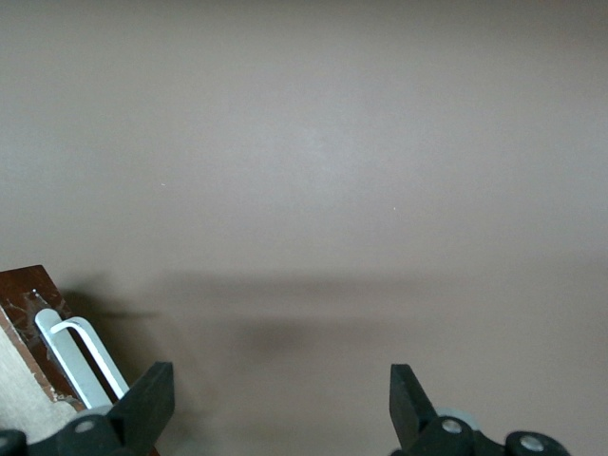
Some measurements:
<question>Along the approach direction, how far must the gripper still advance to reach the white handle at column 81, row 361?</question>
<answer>Approximately 8.4 inches.</answer>
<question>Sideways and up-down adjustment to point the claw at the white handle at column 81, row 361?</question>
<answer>Left 9.0 inches, down 4.8 inches.</answer>
